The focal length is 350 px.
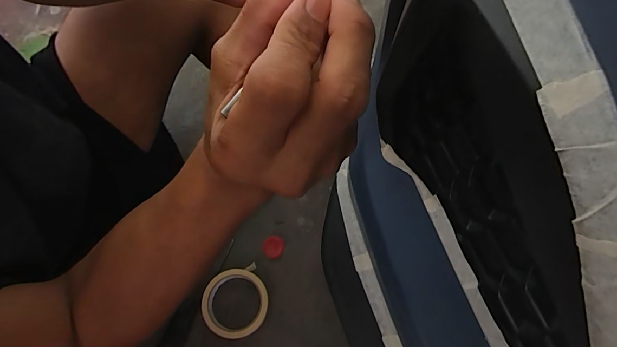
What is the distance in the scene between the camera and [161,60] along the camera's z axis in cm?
44.0

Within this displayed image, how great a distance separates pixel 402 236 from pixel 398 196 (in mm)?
37

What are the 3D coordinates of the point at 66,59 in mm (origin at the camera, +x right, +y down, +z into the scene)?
(-295, -139, 431)

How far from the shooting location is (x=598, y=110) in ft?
0.339

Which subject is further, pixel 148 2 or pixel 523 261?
pixel 148 2

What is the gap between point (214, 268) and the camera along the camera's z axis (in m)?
0.546

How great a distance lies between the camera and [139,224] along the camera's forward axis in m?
0.259

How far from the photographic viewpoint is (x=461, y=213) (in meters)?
0.289

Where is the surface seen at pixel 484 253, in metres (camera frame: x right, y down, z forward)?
(0.138, 0.063, 0.275)

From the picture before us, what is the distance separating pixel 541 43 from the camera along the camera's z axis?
114 millimetres

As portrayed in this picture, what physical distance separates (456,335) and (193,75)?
65.0cm

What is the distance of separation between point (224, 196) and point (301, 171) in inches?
3.55

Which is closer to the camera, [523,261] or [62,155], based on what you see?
[523,261]

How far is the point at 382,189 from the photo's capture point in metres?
0.337

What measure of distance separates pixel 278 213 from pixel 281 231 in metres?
0.035

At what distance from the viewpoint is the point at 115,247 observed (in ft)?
0.855

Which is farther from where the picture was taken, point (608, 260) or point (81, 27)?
point (81, 27)

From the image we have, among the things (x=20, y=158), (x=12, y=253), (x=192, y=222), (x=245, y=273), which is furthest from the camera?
(x=245, y=273)

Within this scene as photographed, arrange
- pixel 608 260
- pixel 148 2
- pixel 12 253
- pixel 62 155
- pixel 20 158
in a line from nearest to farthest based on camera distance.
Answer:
1. pixel 608 260
2. pixel 12 253
3. pixel 20 158
4. pixel 62 155
5. pixel 148 2

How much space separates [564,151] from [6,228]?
1.165 ft

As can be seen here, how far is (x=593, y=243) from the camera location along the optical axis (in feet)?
0.367

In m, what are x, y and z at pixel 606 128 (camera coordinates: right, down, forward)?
(0.086, -0.013, 0.102)

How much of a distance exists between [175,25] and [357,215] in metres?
0.320
